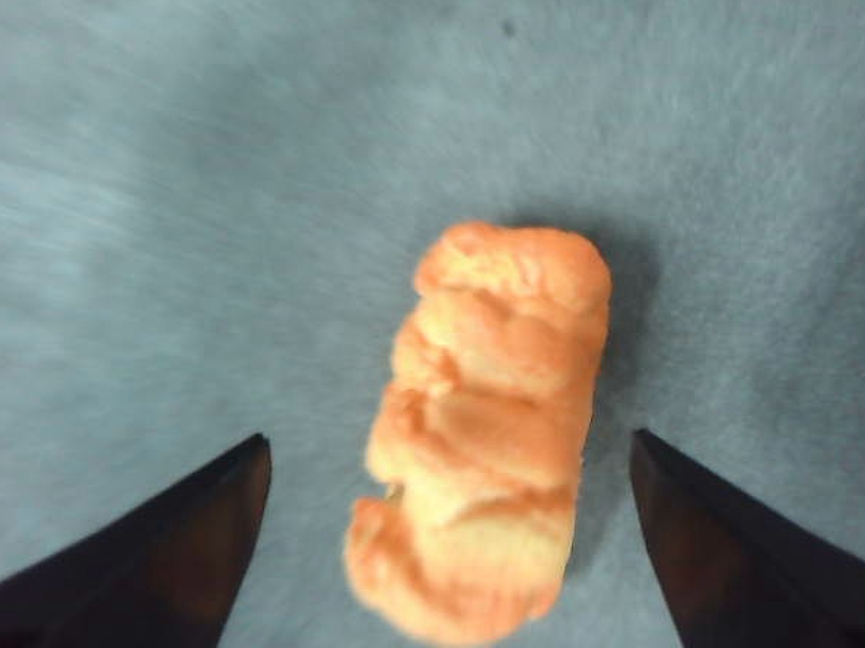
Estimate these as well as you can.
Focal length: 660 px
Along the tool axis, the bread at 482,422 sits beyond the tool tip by 3 cm.
